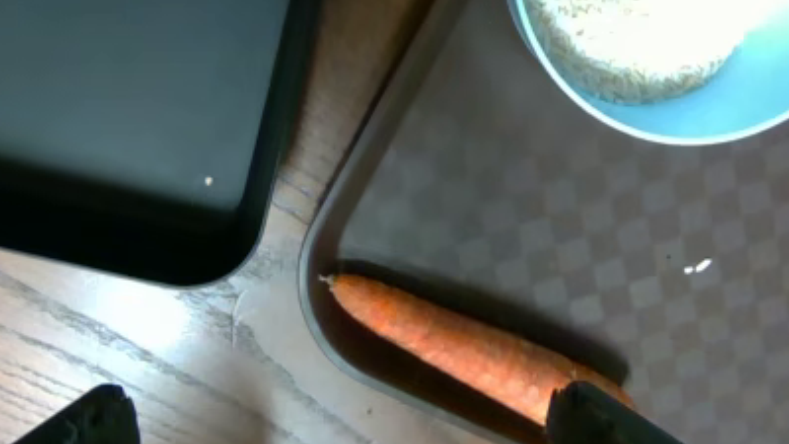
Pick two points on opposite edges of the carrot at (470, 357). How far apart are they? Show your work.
Actual size ≈ 2.2 cm
Edge pixels: (461, 379), (486, 325)
Size in the image = √((486 - 461)² + (379 - 325)²) = 60 px
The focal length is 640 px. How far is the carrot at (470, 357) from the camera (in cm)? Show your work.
Distance from the camera = focal length · actual size / size in the image = 640 · 2.2 / 60 = 23.5 cm
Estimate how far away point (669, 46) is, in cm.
21.7
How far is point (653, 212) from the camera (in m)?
0.25
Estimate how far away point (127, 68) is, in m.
0.23
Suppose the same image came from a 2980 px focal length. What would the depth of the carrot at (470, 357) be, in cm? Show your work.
Distance from the camera = focal length · actual size / size in the image = 2980 · 2.2 / 60 = 109.3 cm
